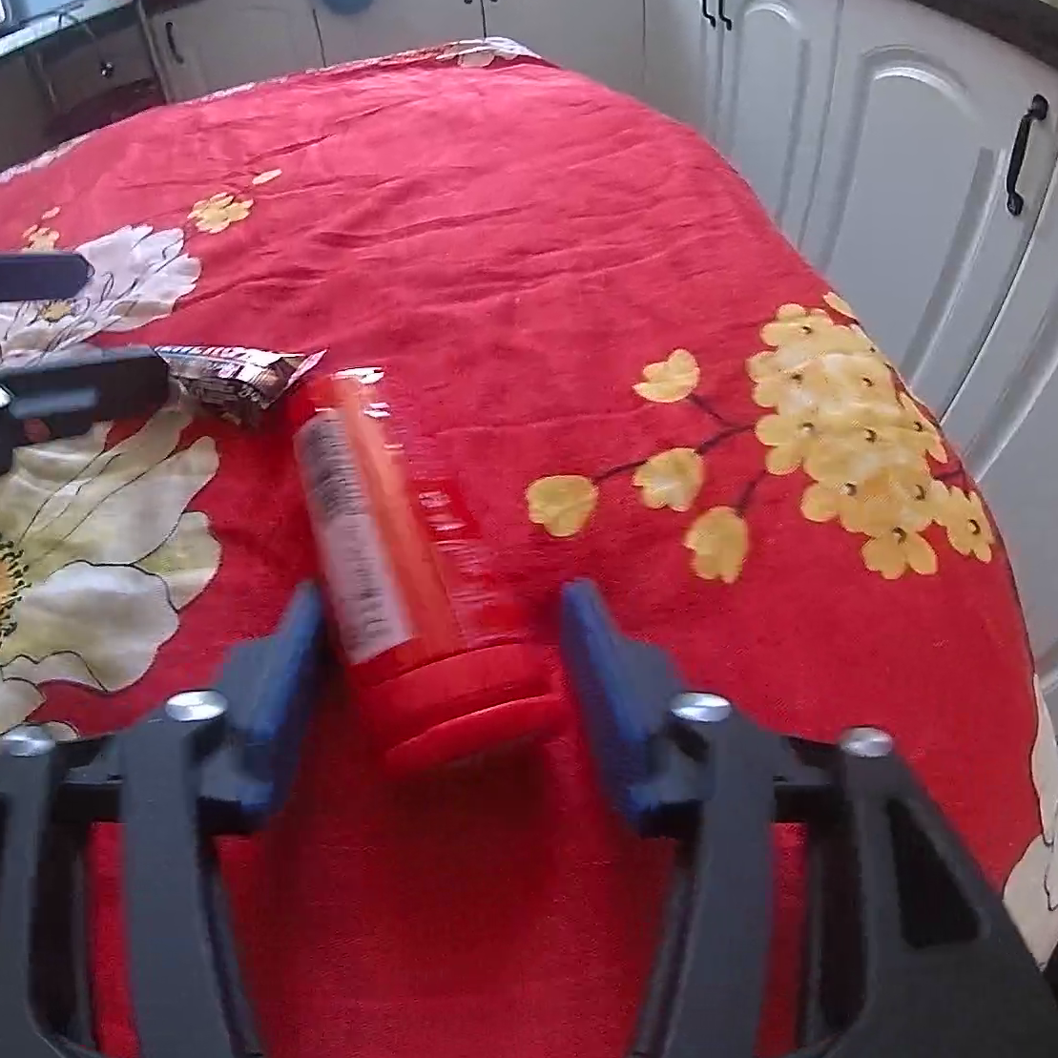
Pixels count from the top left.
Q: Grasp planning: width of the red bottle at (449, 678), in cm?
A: approx. 3.0cm
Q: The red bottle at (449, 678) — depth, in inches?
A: approx. 3.4in
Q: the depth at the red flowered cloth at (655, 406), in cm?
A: approx. 14.6cm
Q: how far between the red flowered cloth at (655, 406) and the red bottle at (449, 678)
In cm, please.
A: approx. 9.4cm
